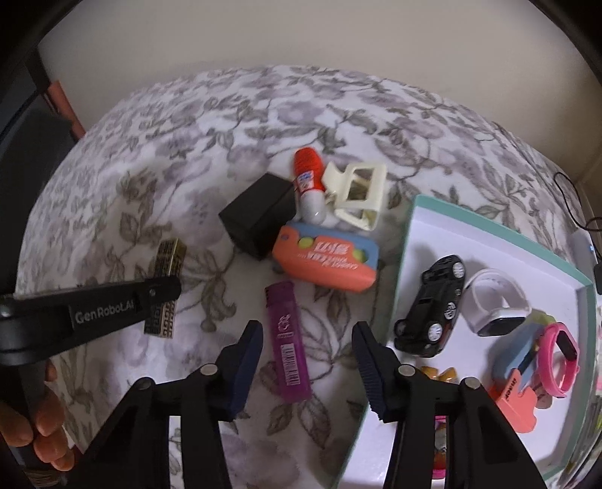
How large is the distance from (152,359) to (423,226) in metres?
0.246

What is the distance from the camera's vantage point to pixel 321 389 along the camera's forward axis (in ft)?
0.443

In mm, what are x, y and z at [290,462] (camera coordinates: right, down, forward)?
(-10, 134, 114)

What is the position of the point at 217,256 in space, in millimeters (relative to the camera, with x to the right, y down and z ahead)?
(-70, -7, 176)

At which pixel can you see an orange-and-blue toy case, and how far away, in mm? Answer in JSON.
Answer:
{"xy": [327, 260], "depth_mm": 146}

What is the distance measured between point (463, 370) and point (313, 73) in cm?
46.3

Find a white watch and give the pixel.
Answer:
(497,305)

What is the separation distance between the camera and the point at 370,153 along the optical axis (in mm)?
208

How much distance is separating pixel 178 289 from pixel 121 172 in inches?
9.69

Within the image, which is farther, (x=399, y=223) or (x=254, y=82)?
(x=254, y=82)

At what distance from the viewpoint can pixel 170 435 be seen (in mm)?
119

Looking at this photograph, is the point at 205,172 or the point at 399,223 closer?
the point at 399,223

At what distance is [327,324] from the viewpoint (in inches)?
5.98

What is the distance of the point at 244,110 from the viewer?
0.260 m

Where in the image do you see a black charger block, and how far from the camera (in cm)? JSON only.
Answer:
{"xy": [260, 214], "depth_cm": 14.2}

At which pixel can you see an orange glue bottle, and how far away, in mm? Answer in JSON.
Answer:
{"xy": [310, 181], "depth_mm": 175}

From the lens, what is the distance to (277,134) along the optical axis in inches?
8.97

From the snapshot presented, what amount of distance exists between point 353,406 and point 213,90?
0.496 meters

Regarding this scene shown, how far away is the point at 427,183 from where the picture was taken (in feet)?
0.629

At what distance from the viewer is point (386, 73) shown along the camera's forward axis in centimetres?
29.4

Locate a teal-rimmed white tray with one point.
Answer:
[410,248]

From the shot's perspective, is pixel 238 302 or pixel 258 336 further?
pixel 238 302

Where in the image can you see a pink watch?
(561, 357)
